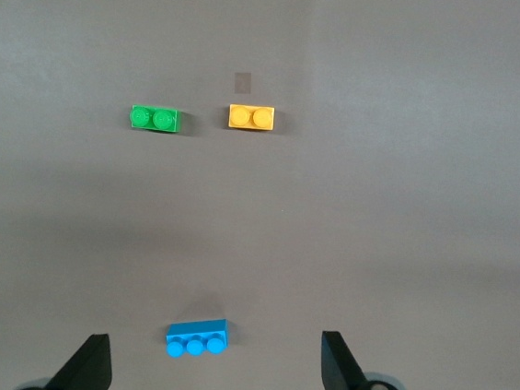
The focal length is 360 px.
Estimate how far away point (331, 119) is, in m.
0.535
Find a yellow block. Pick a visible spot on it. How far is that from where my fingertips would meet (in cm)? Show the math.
Where the fingertips would meet: pixel (217, 339), depth ≈ 16.4 cm
Yellow block: pixel (244, 116), depth ≈ 48.6 cm
Ahead = object depth - fingertip depth = 48.6 - 16.4 = 32.2 cm
Right of the fingertips ≈ 1.6 cm
Down from the fingertips ≈ -18.1 cm
Distance = √(ahead² + right² + down²) = √(32.2² + 1.6² + (-18.1)²) = 37.0 cm
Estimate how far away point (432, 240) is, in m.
0.565
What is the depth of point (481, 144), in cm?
53.7
